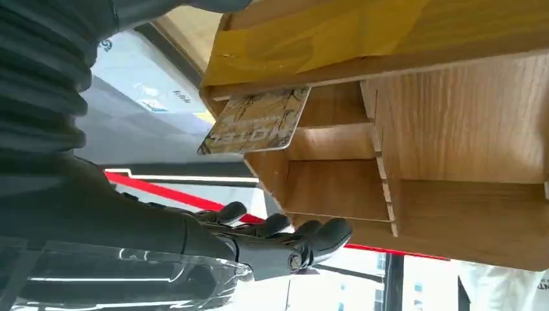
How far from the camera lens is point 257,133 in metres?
0.136

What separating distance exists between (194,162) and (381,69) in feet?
12.945

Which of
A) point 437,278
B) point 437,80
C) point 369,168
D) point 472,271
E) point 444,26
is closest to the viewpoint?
point 444,26

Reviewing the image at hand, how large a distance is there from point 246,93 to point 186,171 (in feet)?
12.991

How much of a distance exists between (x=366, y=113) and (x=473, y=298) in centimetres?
92.7

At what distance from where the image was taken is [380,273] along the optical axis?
336.5 cm

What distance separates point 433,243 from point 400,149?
0.254 feet

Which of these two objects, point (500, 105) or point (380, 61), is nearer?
point (380, 61)

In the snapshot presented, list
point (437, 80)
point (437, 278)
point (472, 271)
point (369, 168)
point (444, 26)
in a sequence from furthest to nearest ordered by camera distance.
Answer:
point (437, 278) > point (472, 271) > point (369, 168) > point (437, 80) > point (444, 26)

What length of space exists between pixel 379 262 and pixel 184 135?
274.3 cm

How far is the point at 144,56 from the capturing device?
220mm

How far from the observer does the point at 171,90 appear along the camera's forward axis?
264 mm

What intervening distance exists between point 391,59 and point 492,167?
0.144m

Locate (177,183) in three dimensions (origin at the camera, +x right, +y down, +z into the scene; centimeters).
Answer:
(-142.2, 37.9, 406.4)

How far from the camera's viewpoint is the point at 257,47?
0.562ft

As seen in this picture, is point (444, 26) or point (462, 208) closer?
point (444, 26)

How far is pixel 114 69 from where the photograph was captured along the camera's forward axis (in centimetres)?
24.3

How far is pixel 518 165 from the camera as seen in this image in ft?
0.644

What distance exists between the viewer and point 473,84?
164 millimetres

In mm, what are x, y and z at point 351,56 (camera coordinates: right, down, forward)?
(37, -48, 134)

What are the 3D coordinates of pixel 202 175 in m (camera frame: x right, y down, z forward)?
(-0.990, 0.240, 3.819)

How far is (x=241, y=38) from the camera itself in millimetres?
180

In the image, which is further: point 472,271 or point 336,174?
point 472,271
